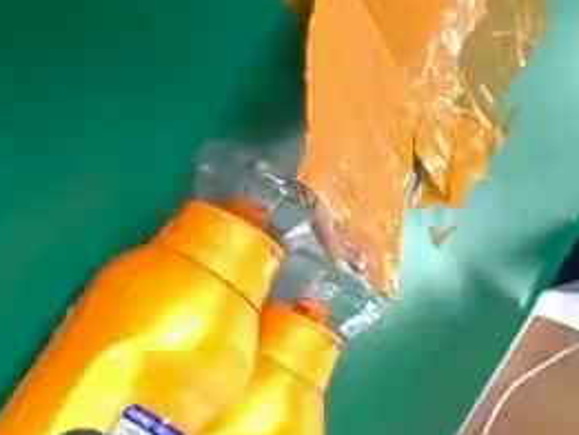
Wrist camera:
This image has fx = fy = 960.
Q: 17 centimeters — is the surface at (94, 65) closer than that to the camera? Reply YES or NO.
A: NO
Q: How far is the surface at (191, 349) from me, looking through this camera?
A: ~37.2 centimeters
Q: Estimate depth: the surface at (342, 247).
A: ~41.8 centimeters
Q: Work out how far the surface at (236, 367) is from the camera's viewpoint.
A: ~38.8 centimeters
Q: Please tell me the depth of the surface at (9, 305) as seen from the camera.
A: ~36.9 centimeters
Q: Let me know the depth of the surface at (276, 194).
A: ~40.4 centimeters
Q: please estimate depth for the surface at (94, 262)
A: ~39.9 centimeters
